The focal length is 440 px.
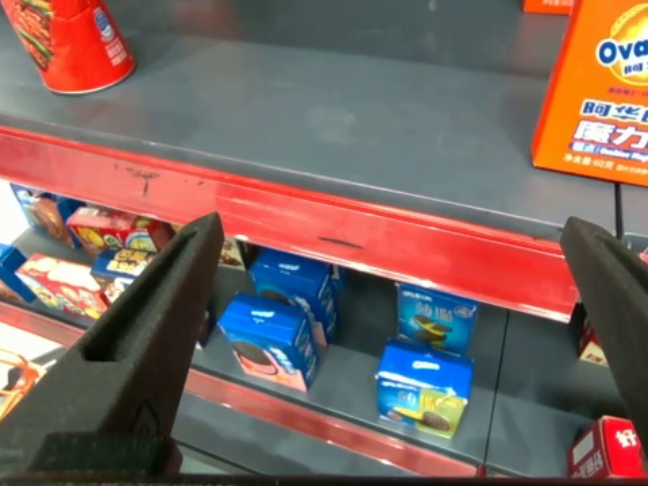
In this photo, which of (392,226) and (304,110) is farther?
(304,110)

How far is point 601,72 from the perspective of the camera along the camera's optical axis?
187 mm

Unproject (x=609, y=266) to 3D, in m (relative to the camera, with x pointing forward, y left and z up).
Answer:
(0.094, -0.064, -0.005)

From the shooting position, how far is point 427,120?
10.75 inches

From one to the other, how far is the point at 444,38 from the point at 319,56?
9.9 cm

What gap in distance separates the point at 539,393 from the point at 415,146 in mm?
435

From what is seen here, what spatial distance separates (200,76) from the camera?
338mm

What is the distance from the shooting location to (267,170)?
0.866ft

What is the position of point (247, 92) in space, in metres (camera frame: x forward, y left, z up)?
(0.316, 0.053, 0.106)

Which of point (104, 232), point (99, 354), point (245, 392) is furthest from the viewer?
point (104, 232)

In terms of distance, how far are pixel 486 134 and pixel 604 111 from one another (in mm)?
70

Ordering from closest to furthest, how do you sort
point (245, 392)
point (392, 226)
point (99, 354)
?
1. point (99, 354)
2. point (392, 226)
3. point (245, 392)

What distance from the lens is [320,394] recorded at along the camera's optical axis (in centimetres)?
58.8

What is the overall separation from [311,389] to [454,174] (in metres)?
0.43

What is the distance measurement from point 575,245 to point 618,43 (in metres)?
0.12

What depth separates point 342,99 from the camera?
11.76 inches

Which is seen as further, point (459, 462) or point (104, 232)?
point (104, 232)

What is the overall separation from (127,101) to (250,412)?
0.46 m

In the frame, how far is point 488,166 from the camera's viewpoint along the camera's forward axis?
241 millimetres

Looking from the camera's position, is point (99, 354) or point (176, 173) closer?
point (99, 354)

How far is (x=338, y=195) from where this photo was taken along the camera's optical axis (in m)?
0.25

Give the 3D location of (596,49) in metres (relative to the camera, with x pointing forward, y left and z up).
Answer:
(0.182, -0.118, 0.084)

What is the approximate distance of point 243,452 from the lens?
24.24 inches
